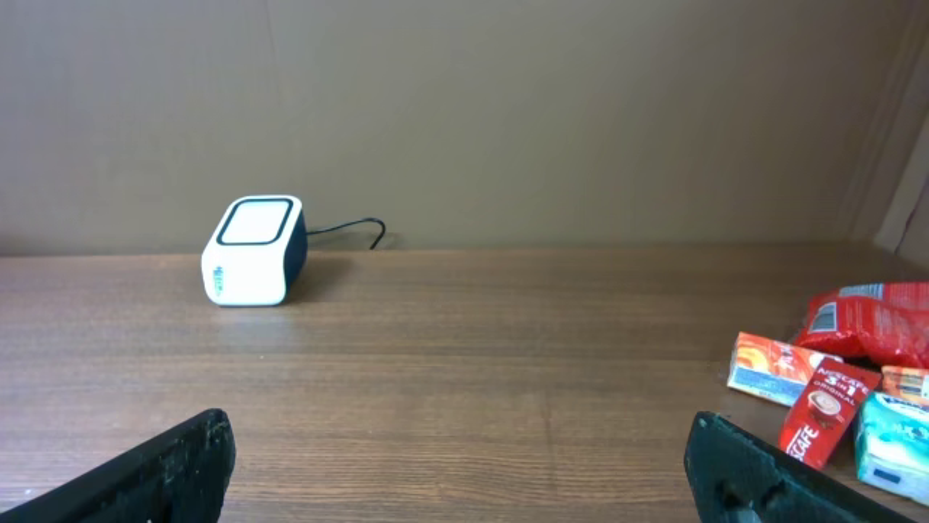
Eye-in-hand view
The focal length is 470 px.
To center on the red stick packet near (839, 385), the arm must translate right.
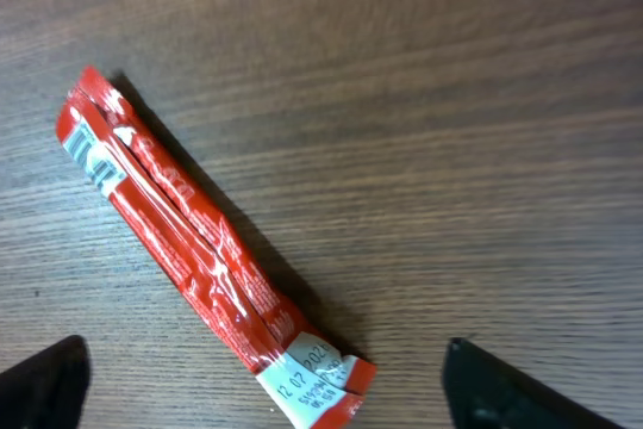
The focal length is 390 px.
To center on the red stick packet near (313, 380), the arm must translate right.
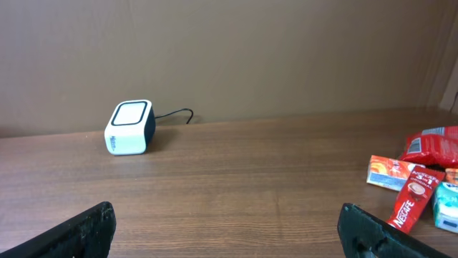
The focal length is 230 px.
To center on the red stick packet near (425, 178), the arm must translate right.
